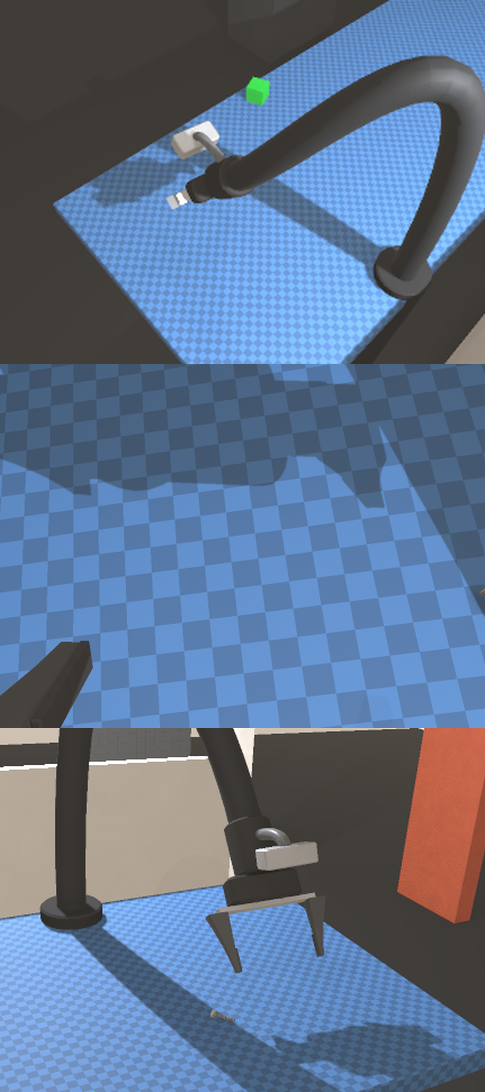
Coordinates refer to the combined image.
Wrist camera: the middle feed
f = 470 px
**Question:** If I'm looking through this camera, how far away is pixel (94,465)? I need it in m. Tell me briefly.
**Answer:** 0.20 m, roughly.

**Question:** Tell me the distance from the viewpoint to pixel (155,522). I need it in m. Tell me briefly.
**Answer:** Maybe 0.19 m.

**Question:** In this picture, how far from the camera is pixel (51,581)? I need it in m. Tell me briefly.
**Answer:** The camera is 0.19 m from pixel (51,581).

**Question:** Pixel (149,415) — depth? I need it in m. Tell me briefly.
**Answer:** Its depth is about 0.21 m.

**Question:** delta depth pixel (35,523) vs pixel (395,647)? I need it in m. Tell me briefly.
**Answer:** Just about 0.03 m.

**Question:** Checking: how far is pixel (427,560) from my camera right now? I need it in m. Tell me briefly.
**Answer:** Approximately 0.18 m.

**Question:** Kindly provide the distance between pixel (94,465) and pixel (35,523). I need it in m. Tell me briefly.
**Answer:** That's roughly 0.03 m.

